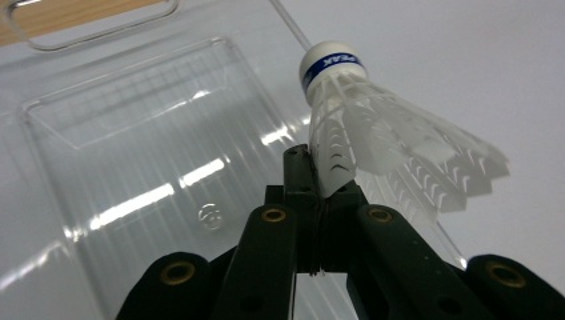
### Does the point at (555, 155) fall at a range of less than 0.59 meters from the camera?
Yes.

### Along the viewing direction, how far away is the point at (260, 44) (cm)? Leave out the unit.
23.0

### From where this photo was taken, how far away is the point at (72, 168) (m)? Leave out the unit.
0.179

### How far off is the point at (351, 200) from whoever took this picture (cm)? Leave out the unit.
8.5

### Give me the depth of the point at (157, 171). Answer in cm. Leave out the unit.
18.6

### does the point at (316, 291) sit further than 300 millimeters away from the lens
No.

